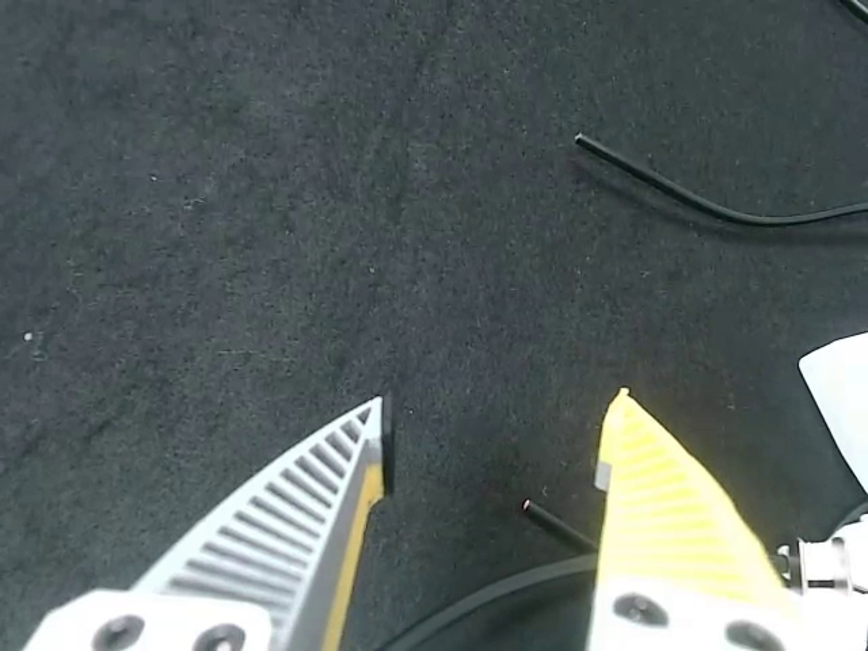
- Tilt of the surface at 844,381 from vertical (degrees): 33
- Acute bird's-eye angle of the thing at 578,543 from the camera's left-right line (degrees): 33
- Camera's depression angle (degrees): 70
